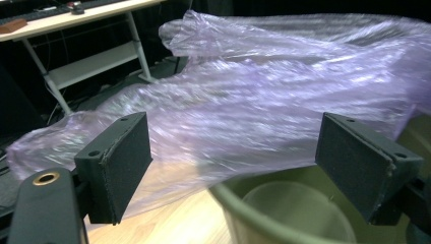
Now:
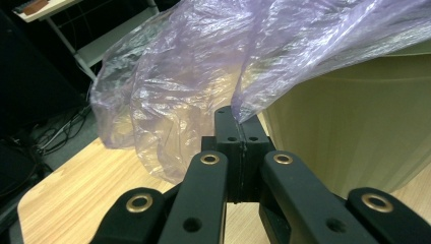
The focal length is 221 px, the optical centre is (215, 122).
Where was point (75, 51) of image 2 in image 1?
[46, 72]
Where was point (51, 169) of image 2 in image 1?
out of view
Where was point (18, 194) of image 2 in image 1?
out of view
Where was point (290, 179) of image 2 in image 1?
on the gripper
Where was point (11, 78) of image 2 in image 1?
out of view
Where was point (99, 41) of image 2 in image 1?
[74, 65]
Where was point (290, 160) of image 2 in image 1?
on the gripper
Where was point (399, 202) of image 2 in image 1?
on the gripper
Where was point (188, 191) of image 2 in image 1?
on the gripper
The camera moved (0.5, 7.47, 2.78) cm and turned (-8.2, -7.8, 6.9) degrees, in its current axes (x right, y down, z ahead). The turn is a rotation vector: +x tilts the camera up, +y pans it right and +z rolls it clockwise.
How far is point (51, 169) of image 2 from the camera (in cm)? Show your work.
Same point in image 1: out of view, so can't triangulate
Depth by eye ≈ 139.6 cm
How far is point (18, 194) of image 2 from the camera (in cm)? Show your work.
Same point in image 1: out of view, so can't triangulate
Depth by eye ≈ 122.6 cm
